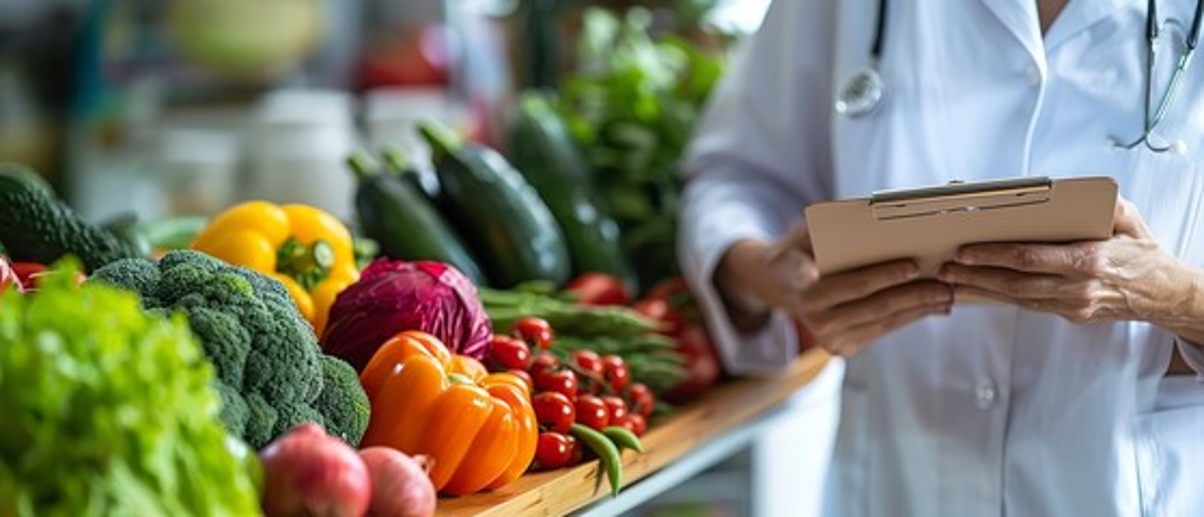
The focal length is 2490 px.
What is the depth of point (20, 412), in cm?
123.2
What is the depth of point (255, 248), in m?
1.77
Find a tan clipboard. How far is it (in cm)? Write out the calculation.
Pixel: (957, 220)
Opposite edges: (810, 235), (1114, 201)
Size in the image = sqrt((1114 - 810)^2 + (235 - 201)^2) = 306 px
Physical size ≈ 19.8 cm
Distance from the camera = focal length * physical size / size in the image = 2490 * 19.8 / 306 = 161.1 cm
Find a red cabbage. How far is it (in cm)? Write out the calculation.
Pixel: (406, 311)
Opposite edges: (330, 317), (479, 304)
Size in the image = sqrt((479 - 330)^2 + (317 - 304)^2) = 150 px
Physical size ≈ 10.2 cm
Distance from the camera = focal length * physical size / size in the image = 2490 * 10.2 / 150 = 169.3 cm
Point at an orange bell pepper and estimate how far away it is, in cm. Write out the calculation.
Pixel: (449, 414)
Opposite edges: (371, 360), (526, 466)
Size in the image = sqrt((526 - 371)^2 + (466 - 360)^2) = 188 px
Physical size ≈ 11.9 cm
Distance from the camera = focal length * physical size / size in the image = 2490 * 11.9 / 188 = 157.6 cm
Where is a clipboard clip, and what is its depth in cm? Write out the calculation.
Pixel: (961, 197)
Opposite edges: (871, 207), (1052, 188)
Size in the image = sqrt((1052 - 871)^2 + (207 - 188)^2) = 182 px
Physical size ≈ 11.6 cm
Distance from the camera = focal length * physical size / size in the image = 2490 * 11.6 / 182 = 158.7 cm
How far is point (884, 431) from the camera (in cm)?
189.0
